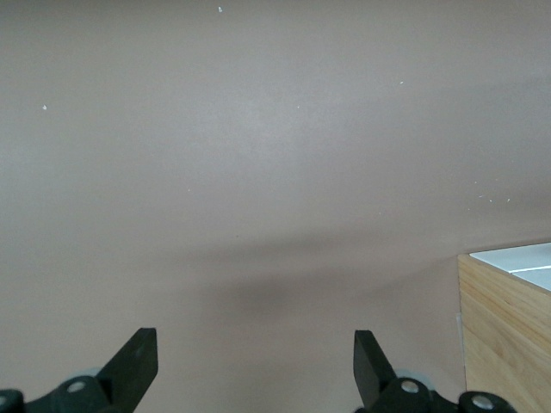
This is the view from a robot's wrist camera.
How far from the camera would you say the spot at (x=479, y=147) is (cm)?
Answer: 54 cm
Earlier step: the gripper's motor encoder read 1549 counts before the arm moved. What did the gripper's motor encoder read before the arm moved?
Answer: 1549 counts
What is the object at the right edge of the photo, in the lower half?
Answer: It is a box-like wooden object with a pale top.
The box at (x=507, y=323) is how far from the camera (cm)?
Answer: 45 cm
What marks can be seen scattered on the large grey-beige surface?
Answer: Small white specks
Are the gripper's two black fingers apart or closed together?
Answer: Apart
